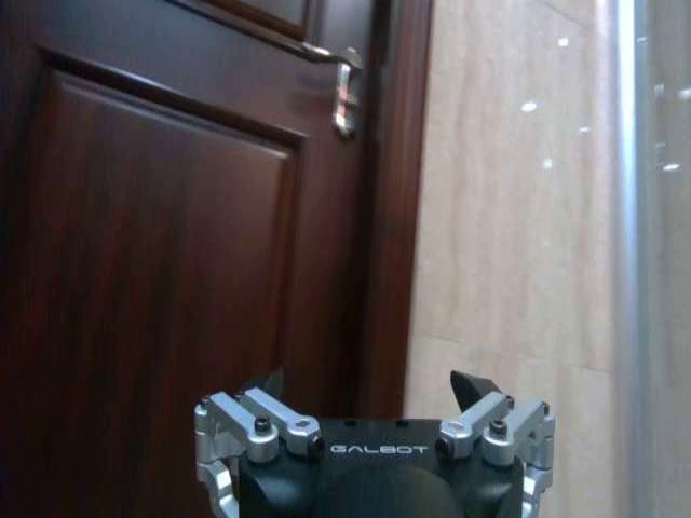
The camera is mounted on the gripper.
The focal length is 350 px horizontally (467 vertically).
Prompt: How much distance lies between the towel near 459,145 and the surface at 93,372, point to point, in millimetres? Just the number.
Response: Not in this picture.

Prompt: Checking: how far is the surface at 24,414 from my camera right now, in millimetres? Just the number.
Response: 492

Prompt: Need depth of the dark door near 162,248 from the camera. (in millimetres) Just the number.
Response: 571

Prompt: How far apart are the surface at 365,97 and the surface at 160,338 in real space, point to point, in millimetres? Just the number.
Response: 504

